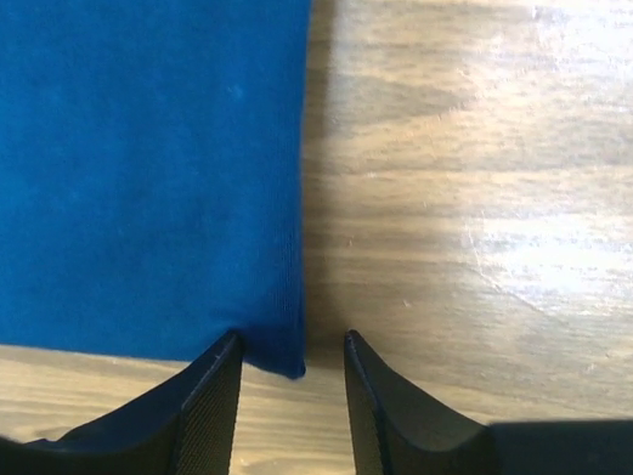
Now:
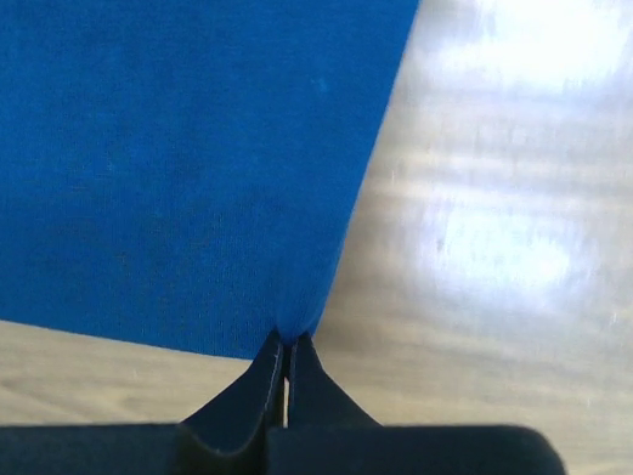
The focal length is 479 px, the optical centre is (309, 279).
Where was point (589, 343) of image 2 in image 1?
[571, 388]
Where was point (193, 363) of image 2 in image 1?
hidden
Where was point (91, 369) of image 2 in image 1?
hidden
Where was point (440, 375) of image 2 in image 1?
hidden
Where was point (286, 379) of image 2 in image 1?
on the gripper
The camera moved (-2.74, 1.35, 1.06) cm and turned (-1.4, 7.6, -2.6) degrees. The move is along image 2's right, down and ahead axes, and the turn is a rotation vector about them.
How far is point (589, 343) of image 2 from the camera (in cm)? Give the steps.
In image 1: (571, 388)
Lens distortion: small
With the camera's turn undone = (571, 388) rotated by (1.4, -7.6, 2.6) degrees = (488, 379)
Parallax in x = 488 - 589 = -101 px
Pixels from centre = 488 - 309 = 179 px
Depth = (focal length · move right - pixels from centre · move ahead) / parallax = (479 · (-2.74) - 179 · 1.06) / (-101) = (-1312.46 - 189.74) / (-101) = -1502.2 / (-101) = 14.9 cm
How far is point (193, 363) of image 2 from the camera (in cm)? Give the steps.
In image 1: hidden, so can't triangulate
Estimated depth ≈ 16.2 cm
